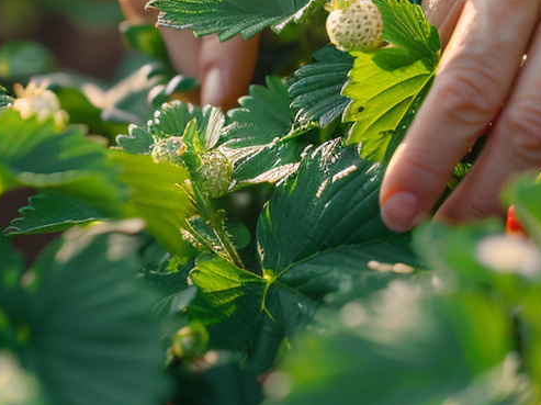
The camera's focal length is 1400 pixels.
Estimate the physical length of the green leaf at <303, 257> from the picture. Use millimeters. Leave out the unit. 67
At what distance from the camera does the green leaf at <303, 257> appear in millimeters? Leave out the unit. 400
Work out whether the serrated green leaf at <391, 78> or the dark green mature leaf at <387, 373> is the more distant one. serrated green leaf
